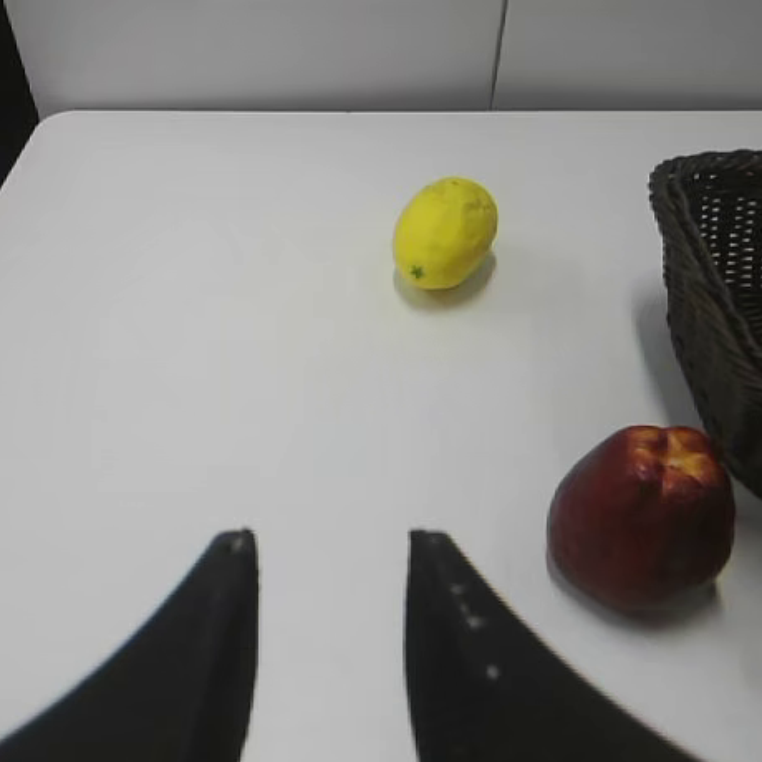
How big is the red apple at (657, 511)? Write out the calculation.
Physical span ≈ 8.1 cm
Edges: (555, 566), (726, 474)
Apparent span = √((726 − 555)² + (566 − 474)²) = 194 px
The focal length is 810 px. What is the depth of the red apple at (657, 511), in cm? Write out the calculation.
Depth = focal length × physical span / apparent span = 810 × 8.1 / 194 = 33.8 cm
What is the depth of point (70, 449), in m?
0.440
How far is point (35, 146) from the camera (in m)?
0.652
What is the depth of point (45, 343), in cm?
49.6
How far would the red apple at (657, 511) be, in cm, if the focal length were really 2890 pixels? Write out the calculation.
Depth = focal length × physical span / apparent span = 2890 × 8.1 / 194 = 120.7 cm
